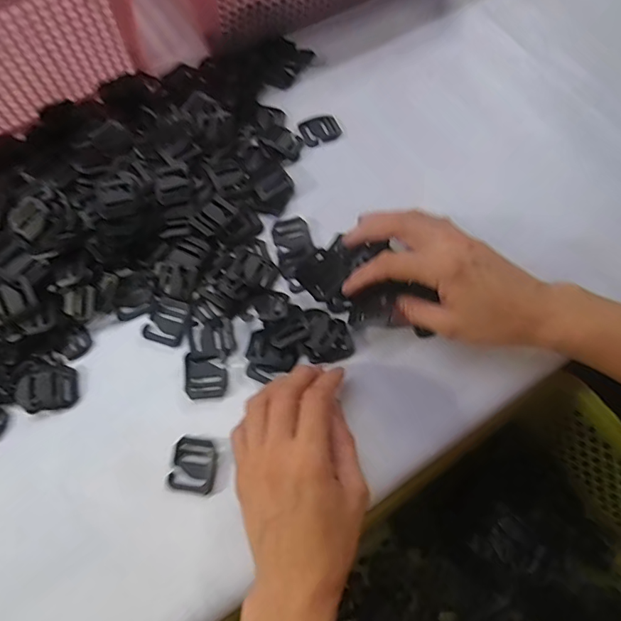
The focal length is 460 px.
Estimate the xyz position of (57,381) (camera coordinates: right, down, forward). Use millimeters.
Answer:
(-178, 50, 324)

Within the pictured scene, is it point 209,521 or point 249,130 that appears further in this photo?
point 249,130

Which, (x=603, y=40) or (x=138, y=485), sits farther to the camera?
(x=603, y=40)

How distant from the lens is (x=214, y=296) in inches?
13.60

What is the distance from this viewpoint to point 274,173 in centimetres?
38.8

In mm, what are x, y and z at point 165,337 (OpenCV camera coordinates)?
(-107, 20, 341)

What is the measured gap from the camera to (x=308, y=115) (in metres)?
0.426

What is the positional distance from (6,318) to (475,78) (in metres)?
0.456

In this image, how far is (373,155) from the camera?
41.7cm

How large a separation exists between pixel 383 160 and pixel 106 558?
0.371m

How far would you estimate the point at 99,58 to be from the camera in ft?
1.330

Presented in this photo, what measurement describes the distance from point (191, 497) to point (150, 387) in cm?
8.1

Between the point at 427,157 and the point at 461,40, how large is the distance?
13.9cm

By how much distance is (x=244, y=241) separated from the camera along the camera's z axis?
1.206 ft

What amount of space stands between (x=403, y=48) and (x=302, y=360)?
33.6 cm

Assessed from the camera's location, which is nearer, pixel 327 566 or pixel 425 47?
pixel 327 566

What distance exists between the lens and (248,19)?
42.6 cm

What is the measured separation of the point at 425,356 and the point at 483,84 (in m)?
0.286

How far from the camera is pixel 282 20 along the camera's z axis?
0.448 metres

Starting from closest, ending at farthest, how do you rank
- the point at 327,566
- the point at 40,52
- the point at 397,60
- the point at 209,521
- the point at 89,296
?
the point at 327,566 < the point at 209,521 < the point at 89,296 < the point at 40,52 < the point at 397,60

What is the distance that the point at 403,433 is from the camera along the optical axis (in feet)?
1.025

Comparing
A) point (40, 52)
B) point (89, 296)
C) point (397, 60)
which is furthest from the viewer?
point (397, 60)

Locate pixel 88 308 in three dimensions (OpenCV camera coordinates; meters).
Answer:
(-0.162, -0.001, 0.336)
